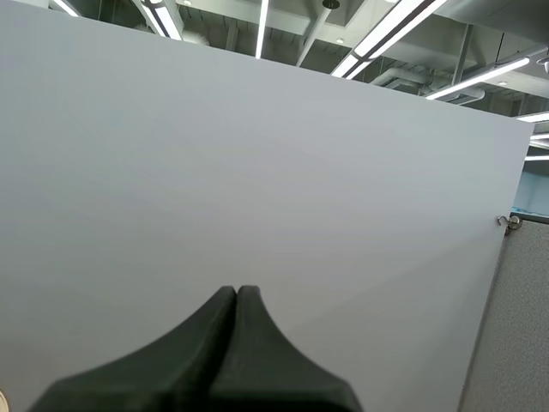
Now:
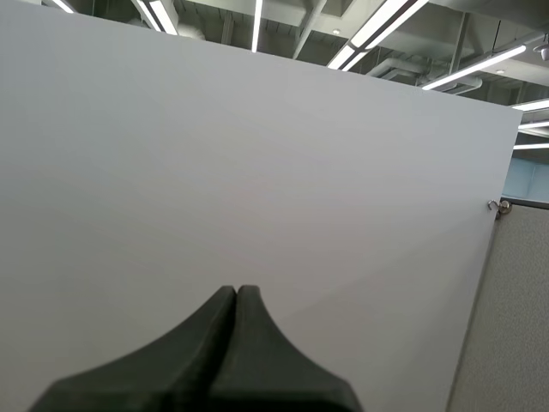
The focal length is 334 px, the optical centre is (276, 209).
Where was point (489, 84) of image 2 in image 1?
[491, 95]
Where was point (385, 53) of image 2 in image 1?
[388, 63]
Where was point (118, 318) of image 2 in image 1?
[112, 332]
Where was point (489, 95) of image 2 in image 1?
[491, 106]
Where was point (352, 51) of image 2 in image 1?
[355, 60]
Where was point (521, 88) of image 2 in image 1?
[523, 100]
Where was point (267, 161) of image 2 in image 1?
[270, 171]
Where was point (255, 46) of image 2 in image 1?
[259, 53]
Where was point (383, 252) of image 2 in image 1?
[389, 267]
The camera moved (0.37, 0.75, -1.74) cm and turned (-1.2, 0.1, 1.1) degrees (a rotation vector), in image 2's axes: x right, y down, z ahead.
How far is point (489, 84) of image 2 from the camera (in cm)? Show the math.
Same point in image 1: (491, 95)
Lens distortion: small
With the camera's turn undone = (491, 95) rotated by (1.2, -0.1, -1.1) degrees = (489, 83)
Parallax in y = 83 - 84 = -1 px, too small to triangulate
Depth: about 422.2 cm
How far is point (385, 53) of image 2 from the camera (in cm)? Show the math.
Same point in image 1: (388, 63)
Lens distortion: small
With the camera's turn undone = (388, 63) rotated by (1.2, -0.1, -1.1) degrees = (385, 53)
Parallax in x = 385 - 385 = 0 px, too small to triangulate
Depth: about 384.3 cm
